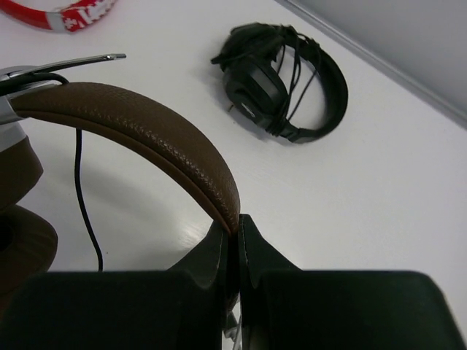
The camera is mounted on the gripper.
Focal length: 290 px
Query: How much is the width of the black headphones @ (x=255, y=89) in mm? No need to be exact. Number only.
Result: 188
